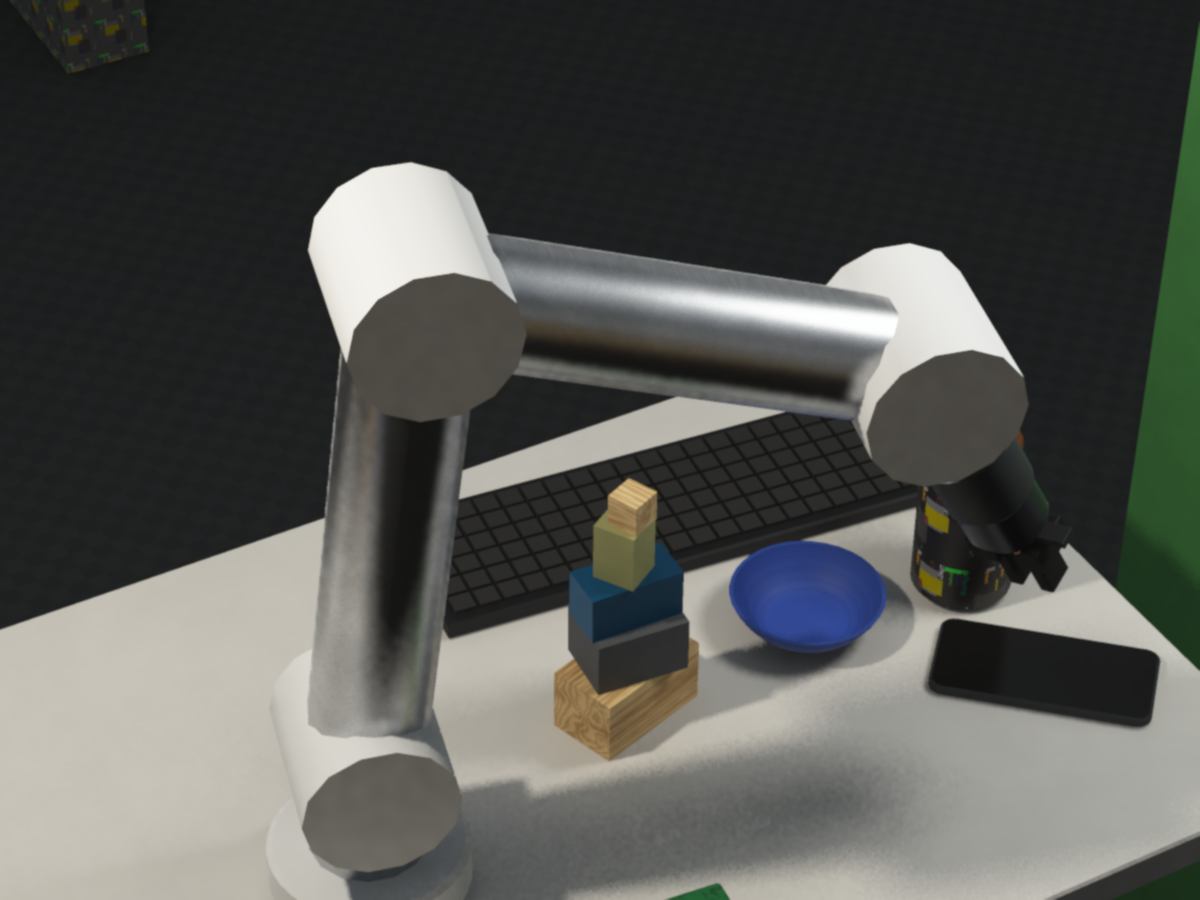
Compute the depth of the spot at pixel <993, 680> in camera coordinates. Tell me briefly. Around 2.24 metres.
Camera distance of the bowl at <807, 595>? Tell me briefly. Maybe 2.31 metres.
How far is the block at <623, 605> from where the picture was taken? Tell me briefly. 2.14 metres, roughly.
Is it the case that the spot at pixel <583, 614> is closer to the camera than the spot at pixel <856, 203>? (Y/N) Y.
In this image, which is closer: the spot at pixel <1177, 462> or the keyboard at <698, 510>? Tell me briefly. Looks like the keyboard at <698, 510>.
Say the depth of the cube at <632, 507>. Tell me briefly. Roughly 2.09 metres from the viewpoint.
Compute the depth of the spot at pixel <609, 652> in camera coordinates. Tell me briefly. Depth: 2.14 metres.
